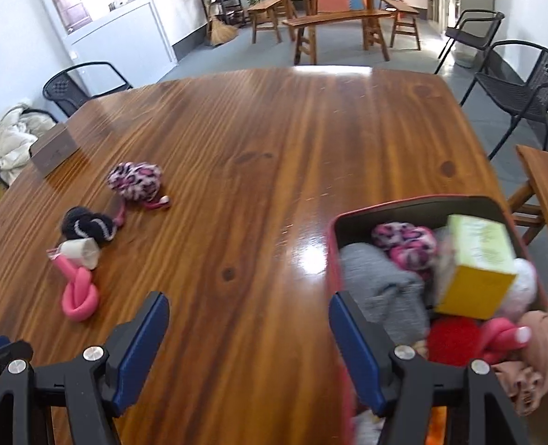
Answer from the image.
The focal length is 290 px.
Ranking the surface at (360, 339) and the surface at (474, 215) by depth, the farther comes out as the surface at (474, 215).
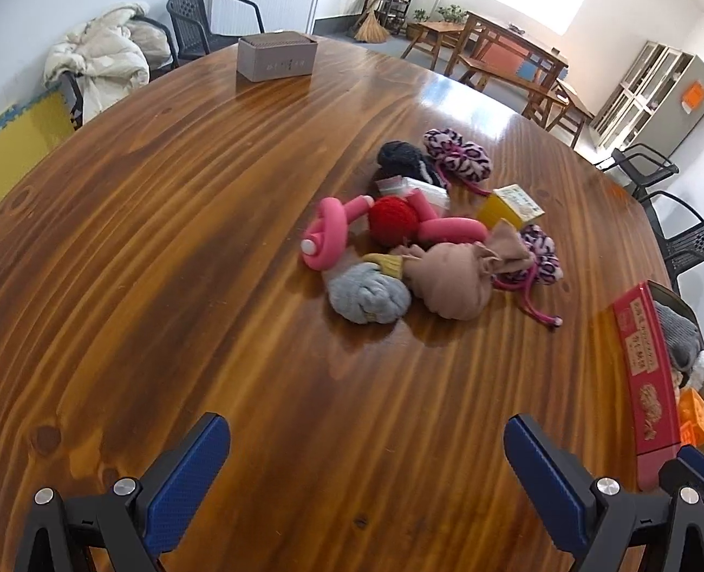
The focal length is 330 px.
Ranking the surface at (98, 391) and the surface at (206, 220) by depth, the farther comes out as the surface at (206, 220).
